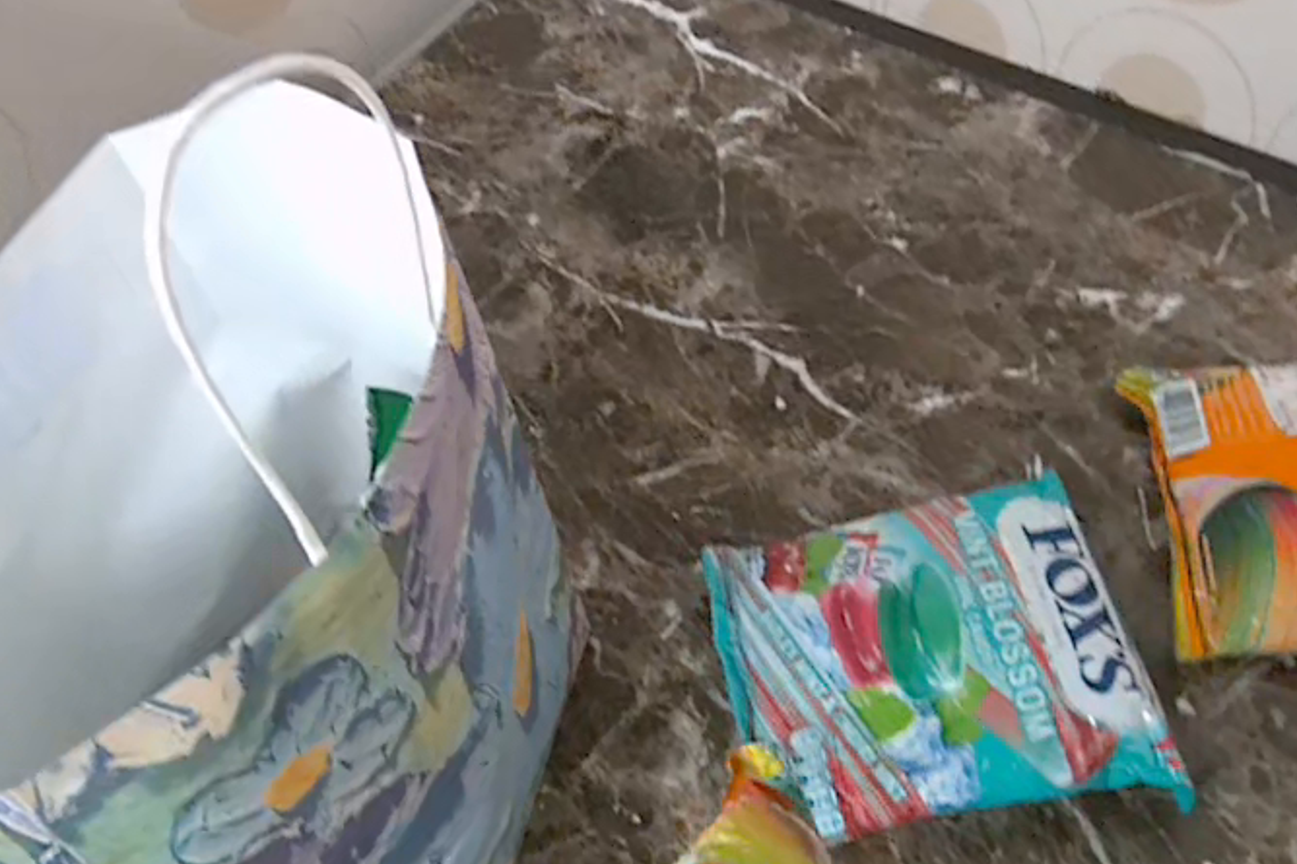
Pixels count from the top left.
what sideways direction should the teal packet move in to be centred in the image horizontally? Answer: left
Do you think the teal packet is narrow enough for the gripper fingers if they open to 10 centimetres? Answer: no
